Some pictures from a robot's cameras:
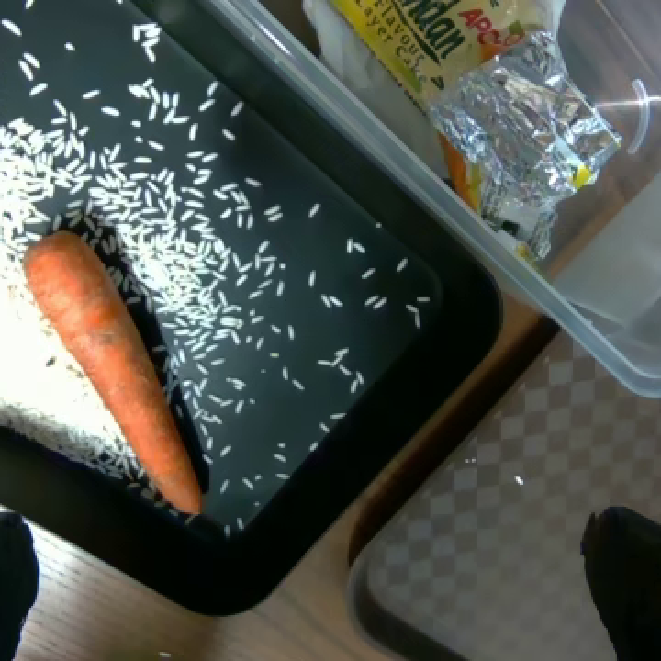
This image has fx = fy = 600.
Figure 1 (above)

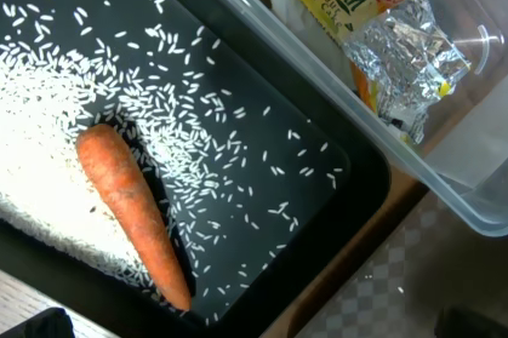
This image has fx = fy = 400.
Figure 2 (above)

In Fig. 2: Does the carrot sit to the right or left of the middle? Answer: left
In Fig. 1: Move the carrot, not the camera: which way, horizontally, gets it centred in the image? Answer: right
